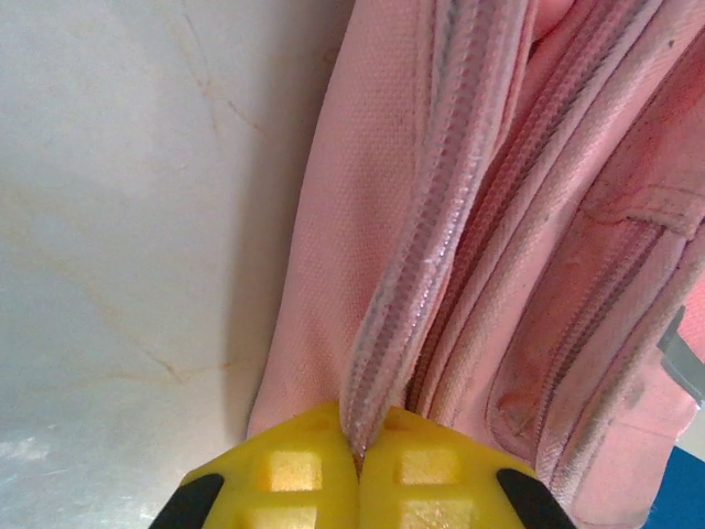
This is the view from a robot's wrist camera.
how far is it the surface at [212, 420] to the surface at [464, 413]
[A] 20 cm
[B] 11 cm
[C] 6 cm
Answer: C
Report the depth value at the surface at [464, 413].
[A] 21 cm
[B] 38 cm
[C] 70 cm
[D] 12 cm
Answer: D
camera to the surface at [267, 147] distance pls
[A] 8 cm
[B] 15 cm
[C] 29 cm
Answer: A
